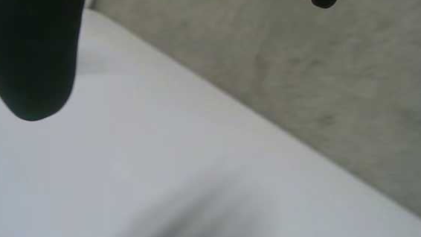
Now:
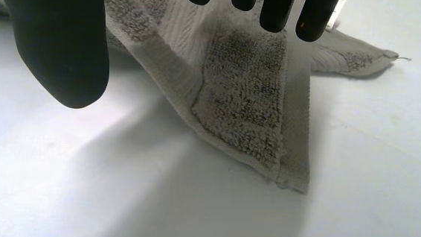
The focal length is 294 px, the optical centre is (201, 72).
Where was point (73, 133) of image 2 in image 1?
out of view
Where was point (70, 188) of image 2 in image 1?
out of view
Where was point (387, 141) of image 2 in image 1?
out of view
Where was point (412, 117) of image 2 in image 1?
out of view
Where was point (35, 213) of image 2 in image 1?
out of view
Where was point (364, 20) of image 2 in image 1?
out of view
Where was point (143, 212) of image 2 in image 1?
out of view
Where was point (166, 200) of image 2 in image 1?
out of view
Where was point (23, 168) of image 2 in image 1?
out of view
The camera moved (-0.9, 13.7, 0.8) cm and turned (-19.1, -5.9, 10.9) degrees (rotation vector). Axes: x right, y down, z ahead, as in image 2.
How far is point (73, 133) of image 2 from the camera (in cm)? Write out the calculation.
Same point in image 1: out of view, so can't triangulate
Depth by eye ≈ 13.8 cm
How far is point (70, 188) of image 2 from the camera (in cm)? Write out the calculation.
Same point in image 1: out of view, so can't triangulate
Depth by eye ≈ 12.0 cm
